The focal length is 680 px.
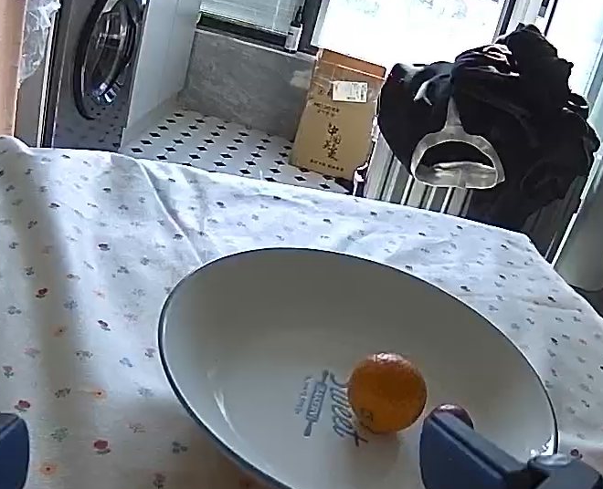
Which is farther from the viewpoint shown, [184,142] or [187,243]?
[184,142]

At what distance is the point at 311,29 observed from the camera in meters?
2.85

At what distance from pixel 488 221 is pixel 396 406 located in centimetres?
105.0

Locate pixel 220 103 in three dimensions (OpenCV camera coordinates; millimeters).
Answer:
(-350, -624, 2941)

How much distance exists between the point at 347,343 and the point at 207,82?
266.1 centimetres

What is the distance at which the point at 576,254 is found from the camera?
142.5cm

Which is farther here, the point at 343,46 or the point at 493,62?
the point at 343,46

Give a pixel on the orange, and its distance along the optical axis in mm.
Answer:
(386, 392), 328 mm

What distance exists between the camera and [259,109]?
2922 mm

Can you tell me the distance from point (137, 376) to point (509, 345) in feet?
0.70

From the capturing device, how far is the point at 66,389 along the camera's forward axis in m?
0.30

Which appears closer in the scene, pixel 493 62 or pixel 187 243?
pixel 187 243

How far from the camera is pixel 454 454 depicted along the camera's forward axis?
0.400ft

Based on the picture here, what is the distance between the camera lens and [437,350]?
398 mm

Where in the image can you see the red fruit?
(455, 411)

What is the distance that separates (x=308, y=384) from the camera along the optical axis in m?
0.36

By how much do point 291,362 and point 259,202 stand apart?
8.40 inches

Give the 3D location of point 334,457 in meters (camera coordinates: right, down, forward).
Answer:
(0.017, 0.102, 0.316)

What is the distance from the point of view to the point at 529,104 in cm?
125.4
